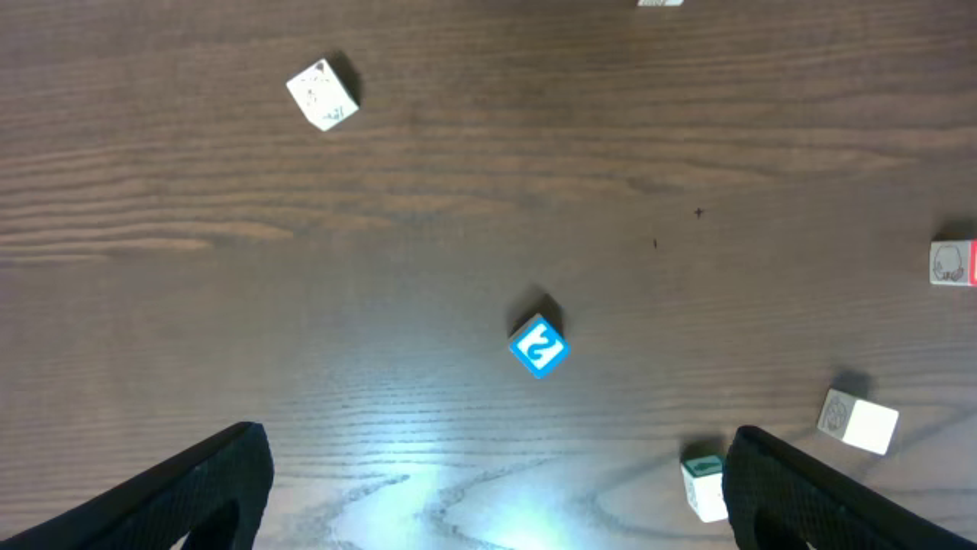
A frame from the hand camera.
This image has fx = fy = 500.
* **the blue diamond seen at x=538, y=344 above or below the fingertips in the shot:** Above.
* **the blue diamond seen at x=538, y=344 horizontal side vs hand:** Right.
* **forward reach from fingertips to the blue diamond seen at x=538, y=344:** 8 inches.
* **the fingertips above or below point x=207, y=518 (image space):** Above.
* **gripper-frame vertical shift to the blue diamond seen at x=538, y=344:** 4 inches down.
